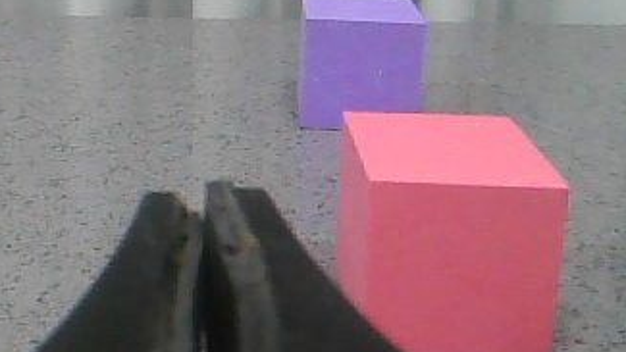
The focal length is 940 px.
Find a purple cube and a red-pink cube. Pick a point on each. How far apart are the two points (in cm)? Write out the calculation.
Purple cube: pixel (363, 58), depth: about 48.2 cm
Red-pink cube: pixel (449, 231), depth: about 28.9 cm
Offset in the image plane: about 4.9 cm
Depth offset = 48.2 - 28.9 = 19.3 cm
Total distance = sqrt(offset in the image plane^2 + depth offset^2) = sqrt(4.9^2 + 19.3^2) = 19.9 cm
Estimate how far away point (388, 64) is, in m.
0.48
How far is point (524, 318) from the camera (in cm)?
29.6
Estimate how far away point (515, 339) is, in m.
0.30
